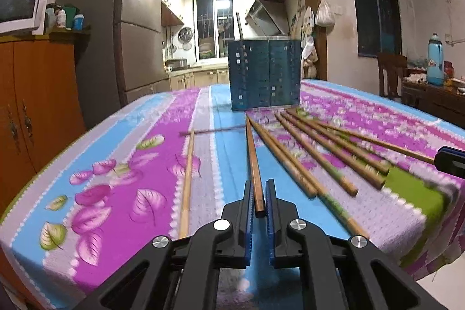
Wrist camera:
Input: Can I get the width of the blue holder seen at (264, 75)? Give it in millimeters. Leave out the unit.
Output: 140
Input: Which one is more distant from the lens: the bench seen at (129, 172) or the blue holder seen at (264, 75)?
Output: blue holder
